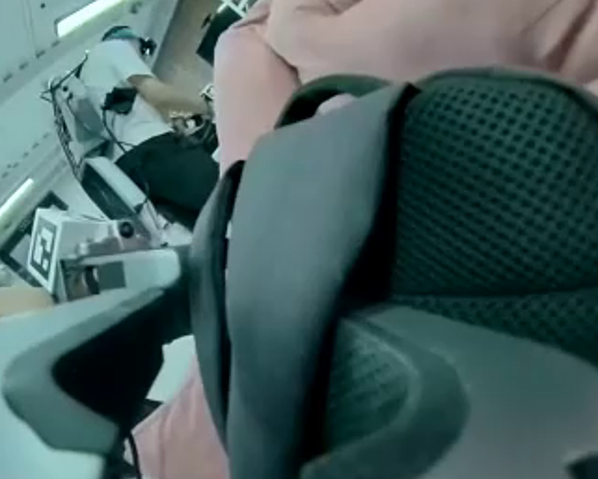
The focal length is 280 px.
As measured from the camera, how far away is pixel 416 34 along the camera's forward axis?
0.519ft

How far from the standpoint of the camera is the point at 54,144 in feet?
10.971

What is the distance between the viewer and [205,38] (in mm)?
3122

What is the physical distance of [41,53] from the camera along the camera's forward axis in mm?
1800

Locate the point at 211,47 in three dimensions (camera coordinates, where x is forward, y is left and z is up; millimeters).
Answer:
(3243, 1183, 2706)

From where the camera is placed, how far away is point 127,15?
2.551 metres

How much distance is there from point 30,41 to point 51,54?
40.6 centimetres

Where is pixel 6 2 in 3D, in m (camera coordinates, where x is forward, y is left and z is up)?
(0.931, 2.310, 1.740)

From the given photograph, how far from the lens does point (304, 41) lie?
232 mm

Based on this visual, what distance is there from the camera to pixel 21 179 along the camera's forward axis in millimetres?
3028

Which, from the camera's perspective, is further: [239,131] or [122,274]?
[239,131]

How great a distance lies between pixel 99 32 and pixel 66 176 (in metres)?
2.986

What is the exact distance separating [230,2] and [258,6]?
3.157m

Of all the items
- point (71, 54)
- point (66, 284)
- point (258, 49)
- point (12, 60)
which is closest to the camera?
point (66, 284)

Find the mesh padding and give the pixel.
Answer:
(513, 211)

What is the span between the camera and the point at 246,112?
328 millimetres

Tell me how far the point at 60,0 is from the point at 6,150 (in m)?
2.339

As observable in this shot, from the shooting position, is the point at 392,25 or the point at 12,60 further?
the point at 12,60
